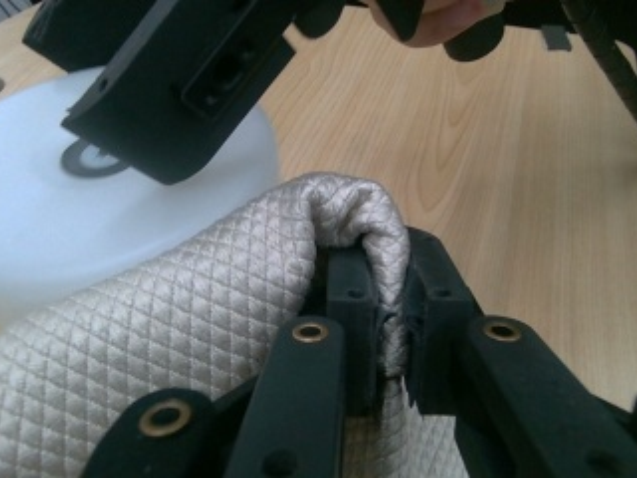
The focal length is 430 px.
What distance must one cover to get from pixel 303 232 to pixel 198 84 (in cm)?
3.3

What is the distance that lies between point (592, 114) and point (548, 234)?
13.9 cm

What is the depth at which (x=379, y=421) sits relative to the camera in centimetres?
8.3

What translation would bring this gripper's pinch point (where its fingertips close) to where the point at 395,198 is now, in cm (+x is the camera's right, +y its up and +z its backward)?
(3.2, 3.1, -14.8)

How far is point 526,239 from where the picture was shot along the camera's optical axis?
235mm

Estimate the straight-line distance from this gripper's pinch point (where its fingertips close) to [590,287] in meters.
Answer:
0.16

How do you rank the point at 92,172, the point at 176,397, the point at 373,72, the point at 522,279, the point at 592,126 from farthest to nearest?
the point at 373,72, the point at 592,126, the point at 522,279, the point at 92,172, the point at 176,397

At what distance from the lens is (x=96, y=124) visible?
2.77 inches

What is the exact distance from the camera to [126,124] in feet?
0.24

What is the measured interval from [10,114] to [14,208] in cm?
3.4

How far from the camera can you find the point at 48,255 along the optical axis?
0.281ft

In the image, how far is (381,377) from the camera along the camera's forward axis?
8.5cm

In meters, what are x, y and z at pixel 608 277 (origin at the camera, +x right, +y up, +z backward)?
(0.151, -0.020, -0.217)

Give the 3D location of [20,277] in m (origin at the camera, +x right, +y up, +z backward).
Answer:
(-0.053, -0.007, -0.078)

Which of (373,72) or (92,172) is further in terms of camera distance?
(373,72)

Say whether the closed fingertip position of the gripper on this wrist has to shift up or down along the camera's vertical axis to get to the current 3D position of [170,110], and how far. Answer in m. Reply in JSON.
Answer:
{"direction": "up", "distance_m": 0.028}

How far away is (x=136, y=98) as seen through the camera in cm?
7.1

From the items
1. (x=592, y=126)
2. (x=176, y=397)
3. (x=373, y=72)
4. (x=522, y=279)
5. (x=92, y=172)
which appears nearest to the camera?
(x=176, y=397)

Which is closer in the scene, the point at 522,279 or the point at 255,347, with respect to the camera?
the point at 255,347

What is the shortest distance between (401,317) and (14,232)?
0.271 feet

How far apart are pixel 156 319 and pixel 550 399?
0.06m

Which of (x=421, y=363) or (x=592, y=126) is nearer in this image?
(x=421, y=363)

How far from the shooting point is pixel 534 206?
9.95 inches

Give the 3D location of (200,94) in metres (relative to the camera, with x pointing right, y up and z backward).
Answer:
(-0.020, 0.024, -0.074)

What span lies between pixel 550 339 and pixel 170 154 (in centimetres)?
18.9

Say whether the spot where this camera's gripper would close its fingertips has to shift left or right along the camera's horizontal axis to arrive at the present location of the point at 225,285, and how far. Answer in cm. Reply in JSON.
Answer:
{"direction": "left", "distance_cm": 3.2}

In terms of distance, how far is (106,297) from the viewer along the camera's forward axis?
7.6 centimetres
